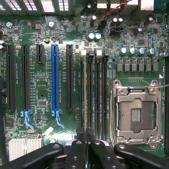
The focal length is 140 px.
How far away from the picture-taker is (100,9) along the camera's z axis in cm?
18.8

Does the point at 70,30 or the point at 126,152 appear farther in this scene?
the point at 70,30

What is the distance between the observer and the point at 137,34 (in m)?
0.206

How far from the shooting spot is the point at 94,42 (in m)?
0.199

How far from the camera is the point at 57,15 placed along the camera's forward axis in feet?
0.630

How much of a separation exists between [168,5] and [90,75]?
149 mm

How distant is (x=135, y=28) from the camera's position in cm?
20.1

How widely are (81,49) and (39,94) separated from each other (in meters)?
0.086

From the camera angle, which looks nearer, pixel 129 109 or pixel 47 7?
pixel 47 7

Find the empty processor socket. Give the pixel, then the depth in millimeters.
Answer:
(137,114), 204 millimeters

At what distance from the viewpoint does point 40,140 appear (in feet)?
0.614

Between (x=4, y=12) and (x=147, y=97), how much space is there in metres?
0.229

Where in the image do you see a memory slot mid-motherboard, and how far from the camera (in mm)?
(43, 75), 193 mm

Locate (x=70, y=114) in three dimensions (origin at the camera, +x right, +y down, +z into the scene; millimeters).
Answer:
(-21, 43, 197)

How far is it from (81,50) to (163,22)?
13.1 centimetres

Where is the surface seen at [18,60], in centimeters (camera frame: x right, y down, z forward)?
(-9.2, -3.3, 18.9)

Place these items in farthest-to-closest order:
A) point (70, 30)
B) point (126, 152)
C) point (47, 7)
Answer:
point (70, 30) → point (47, 7) → point (126, 152)

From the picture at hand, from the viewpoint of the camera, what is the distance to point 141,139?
0.203 metres

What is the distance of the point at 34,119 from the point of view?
7.56 inches
